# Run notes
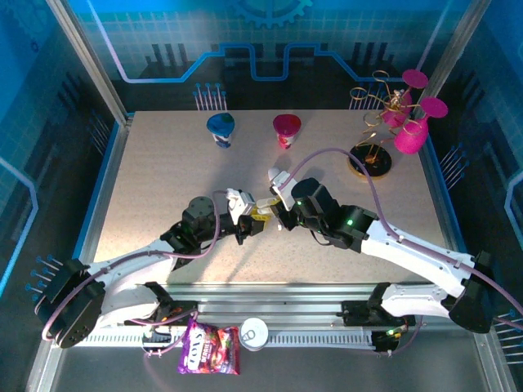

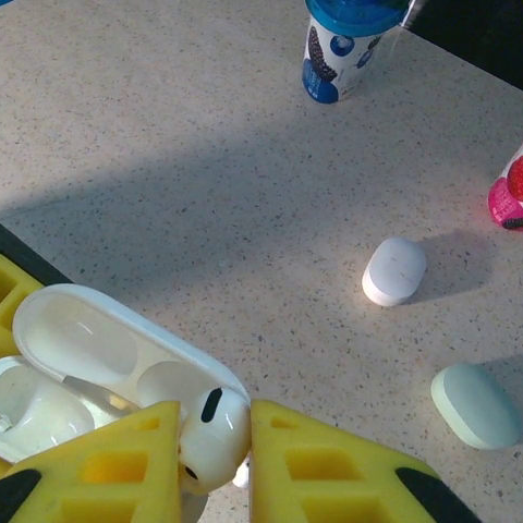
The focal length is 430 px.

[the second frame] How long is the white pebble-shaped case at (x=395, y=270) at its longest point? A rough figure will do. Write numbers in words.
two inches

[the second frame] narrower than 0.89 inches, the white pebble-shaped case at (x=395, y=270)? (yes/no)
no

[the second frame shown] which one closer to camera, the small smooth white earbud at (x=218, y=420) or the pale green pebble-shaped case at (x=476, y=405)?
the small smooth white earbud

